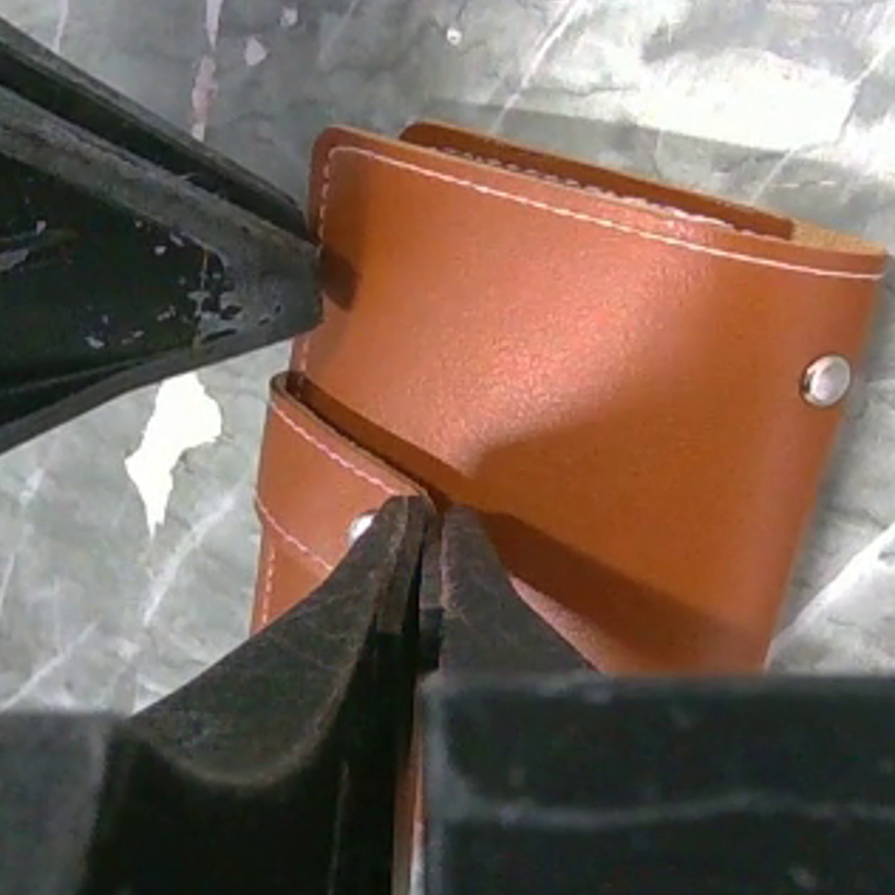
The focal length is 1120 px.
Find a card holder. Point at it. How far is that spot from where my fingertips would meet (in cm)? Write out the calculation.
Where the fingertips would meet: at (451, 517), depth ≈ 14.9 cm
Card holder: at (610, 414), depth ≈ 13.9 cm
Forward = object depth - fingertip depth = 13.9 - 14.9 = -1.0 cm
Right of the fingertips ≈ 2.0 cm
Down from the fingertips ≈ -1.4 cm
Straight-line distance = √(forward² + right² + down²) = √((-1.0)² + 2.0² + (-1.4)²) = 2.6 cm
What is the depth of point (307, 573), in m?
0.170
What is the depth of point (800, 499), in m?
0.138
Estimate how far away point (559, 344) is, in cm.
14.0
